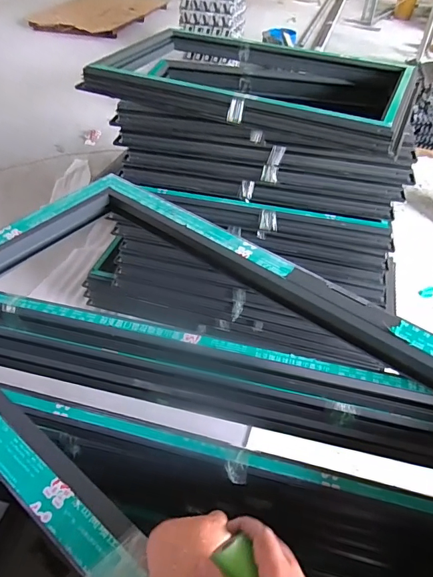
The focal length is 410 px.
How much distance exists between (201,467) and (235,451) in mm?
132

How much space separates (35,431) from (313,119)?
985 mm

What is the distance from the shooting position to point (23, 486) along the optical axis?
19.55 inches

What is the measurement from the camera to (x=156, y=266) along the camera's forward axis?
1621 mm

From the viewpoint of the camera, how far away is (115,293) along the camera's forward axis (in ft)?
5.744

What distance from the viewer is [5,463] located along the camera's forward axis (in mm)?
513

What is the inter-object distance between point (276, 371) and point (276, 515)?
2.978 feet

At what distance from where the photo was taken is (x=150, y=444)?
2.647ft

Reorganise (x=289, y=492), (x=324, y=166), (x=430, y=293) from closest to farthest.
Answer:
(x=324, y=166), (x=289, y=492), (x=430, y=293)

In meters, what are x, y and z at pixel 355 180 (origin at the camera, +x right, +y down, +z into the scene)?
(0.422, -0.327, 1.230)

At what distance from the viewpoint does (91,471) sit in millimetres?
903

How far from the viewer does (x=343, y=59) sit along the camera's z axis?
55.72 inches

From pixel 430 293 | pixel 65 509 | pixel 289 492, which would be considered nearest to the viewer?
pixel 65 509

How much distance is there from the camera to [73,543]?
45.6 centimetres

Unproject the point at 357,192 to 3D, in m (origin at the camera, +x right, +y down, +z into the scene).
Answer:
(0.437, -0.298, 1.260)

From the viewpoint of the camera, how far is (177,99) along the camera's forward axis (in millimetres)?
1192

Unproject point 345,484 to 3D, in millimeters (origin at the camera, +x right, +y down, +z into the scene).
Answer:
(244, 371, 769)

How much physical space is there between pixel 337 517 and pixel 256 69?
157.2 cm

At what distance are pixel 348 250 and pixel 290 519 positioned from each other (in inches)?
36.65

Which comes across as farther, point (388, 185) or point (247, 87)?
point (247, 87)

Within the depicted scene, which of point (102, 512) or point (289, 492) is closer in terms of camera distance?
point (102, 512)

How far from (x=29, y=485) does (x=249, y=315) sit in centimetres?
118.2

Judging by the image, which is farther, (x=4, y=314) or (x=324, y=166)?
(x=324, y=166)
